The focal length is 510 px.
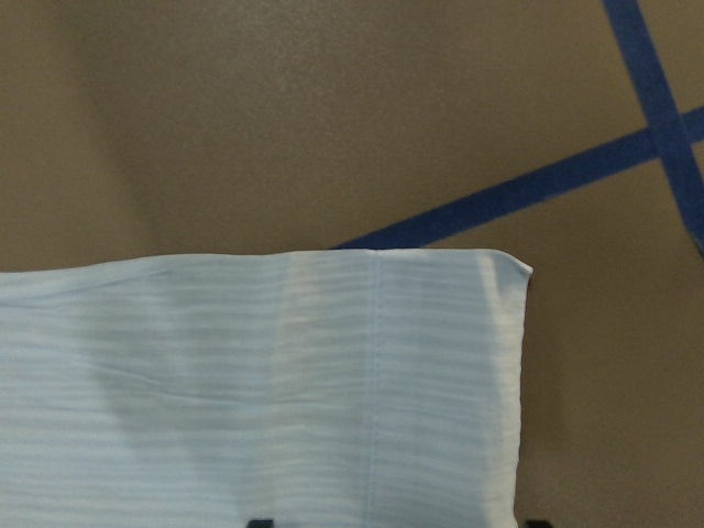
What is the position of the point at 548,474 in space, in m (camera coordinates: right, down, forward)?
(0.062, 0.068, 0.163)

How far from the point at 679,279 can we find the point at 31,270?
0.687 ft

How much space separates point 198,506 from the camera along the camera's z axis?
16.4cm

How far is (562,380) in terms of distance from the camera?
0.531 feet

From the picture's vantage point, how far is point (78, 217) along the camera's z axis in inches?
6.58

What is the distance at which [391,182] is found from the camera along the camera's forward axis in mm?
162

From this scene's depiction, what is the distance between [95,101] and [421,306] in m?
0.125

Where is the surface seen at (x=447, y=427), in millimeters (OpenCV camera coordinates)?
(29, 51, 156)

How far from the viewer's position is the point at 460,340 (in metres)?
0.156

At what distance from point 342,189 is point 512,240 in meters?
0.056

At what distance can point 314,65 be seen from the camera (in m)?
0.163

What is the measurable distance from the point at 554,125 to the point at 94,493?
0.190 metres

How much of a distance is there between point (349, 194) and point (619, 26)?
0.099m

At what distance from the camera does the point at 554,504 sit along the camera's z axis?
0.163 meters

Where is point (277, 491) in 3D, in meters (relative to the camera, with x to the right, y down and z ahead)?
(-0.024, 0.072, 0.161)

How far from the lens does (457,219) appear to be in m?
0.161

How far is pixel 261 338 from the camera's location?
161 millimetres

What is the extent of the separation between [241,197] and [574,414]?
0.418 feet
